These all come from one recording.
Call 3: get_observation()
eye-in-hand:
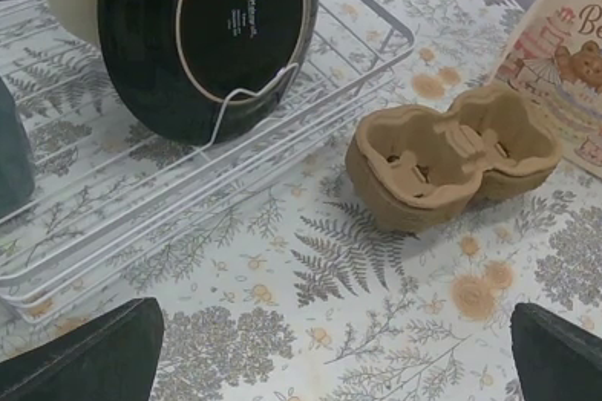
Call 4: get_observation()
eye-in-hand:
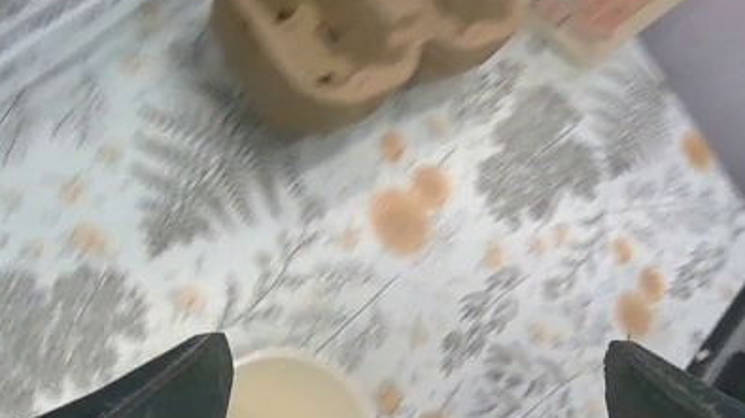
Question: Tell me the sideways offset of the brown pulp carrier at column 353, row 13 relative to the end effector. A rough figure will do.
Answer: 4 cm to the left

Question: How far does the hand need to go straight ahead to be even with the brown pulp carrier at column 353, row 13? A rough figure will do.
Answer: 32 cm

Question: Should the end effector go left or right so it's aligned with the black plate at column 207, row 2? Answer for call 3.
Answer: left

